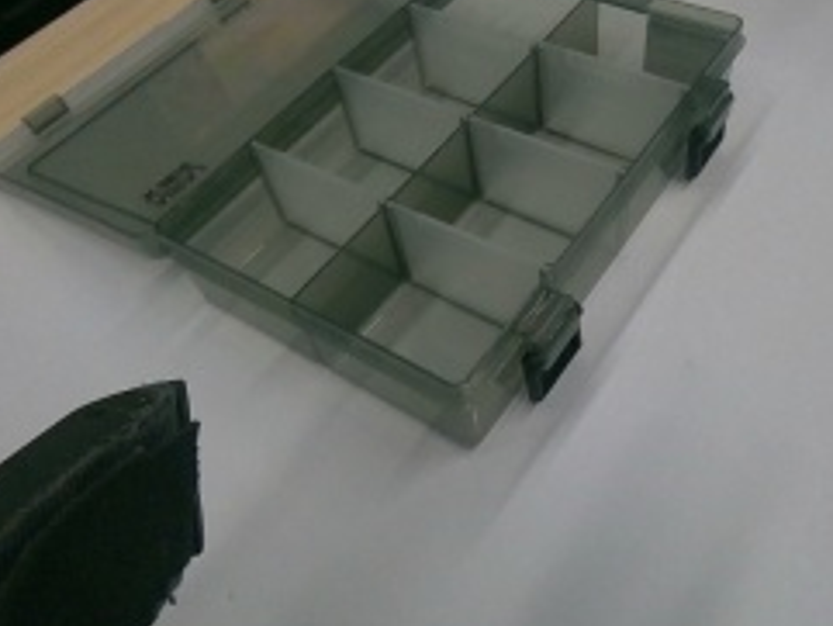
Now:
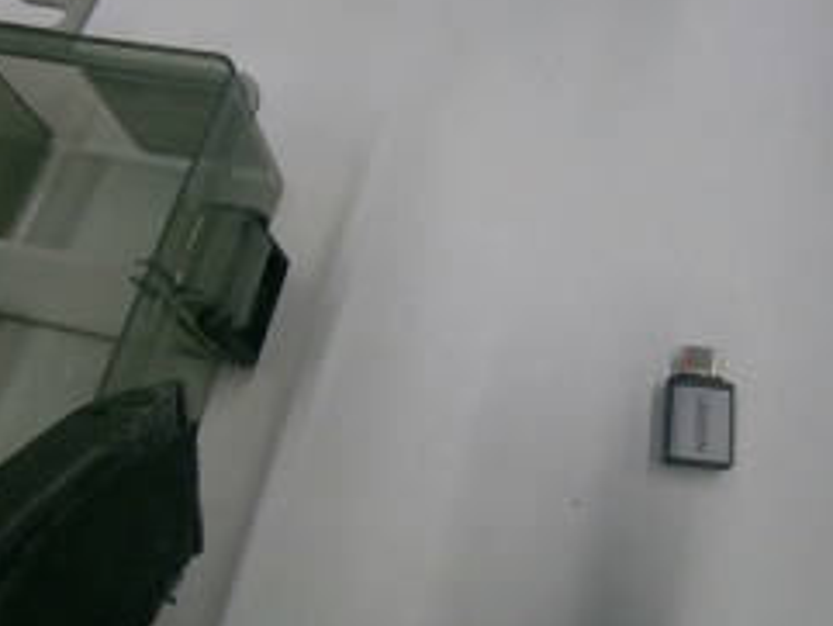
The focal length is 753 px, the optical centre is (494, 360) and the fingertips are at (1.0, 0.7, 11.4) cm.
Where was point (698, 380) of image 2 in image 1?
out of view
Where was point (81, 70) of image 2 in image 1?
[647, 18]
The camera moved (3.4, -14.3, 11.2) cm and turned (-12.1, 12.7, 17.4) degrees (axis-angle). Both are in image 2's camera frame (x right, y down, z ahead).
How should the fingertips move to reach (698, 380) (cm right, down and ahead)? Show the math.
Same point in image 1: out of view, so can't triangulate
Estimated depth ≈ 16.2 cm
Right of the camera = (x − centre x) × depth / focal length = (698 − 494) × 16.2 / 753 = 4.4 cm
Down from the camera = (y − centre y) × depth / focal length = (380 − 360) × 16.2 / 753 = 0.4 cm
Offset = (right, down, depth) − fingertips = (4.4, 0.4, 16.2) − (1.0, 0.7, 11.4) = (3.4, -0.3, 4.8) cm
Between the fingers? no
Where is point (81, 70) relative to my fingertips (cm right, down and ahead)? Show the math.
Same point in image 1: (647, 18)
Lens distortion: small
Corrected for the turn = (647, 18) rotated by (12.1, -12.7, -17.4) degrees = (340, -202)
Parallax in y = -202 − 70 = -272 px
Pixels from centre = -202 − 360 = -562 px
Depth = (focal length × move down − pixels from centre × move ahead) / parallax = (753 × (-14.3) − (-562) × 11.2) / (-272) = (-10767.9 − (-6294.4)) / (-272) = -4473.5 / (-272) = 16.4 cm
Right of the camera = (x − centre x) × depth / focal length = (81 − 494) × 16.4 / 753 = -9.0 cm
Down from the camera = (y − centre y) × depth / focal length = (70 − 360) × 16.4 / 753 = -6.3 cm
Offset = (right, down, depth) − fingertips = (-9.0, -6.3, 16.4) − (1.0, 0.7, 11.4) = (-10.0, -7.0, 5.0) cm
Between the fingers? no
